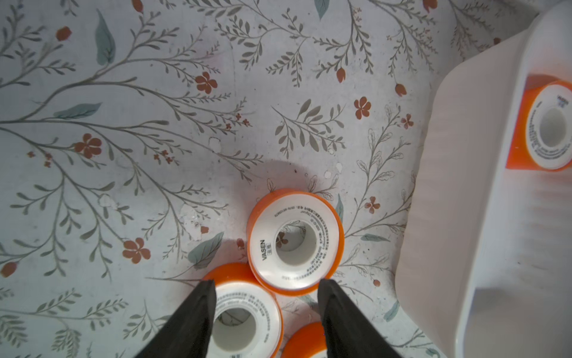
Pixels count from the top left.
(1) How far is the fingertip position from the roll located at (295, 230)?
Solution: 7.3 cm
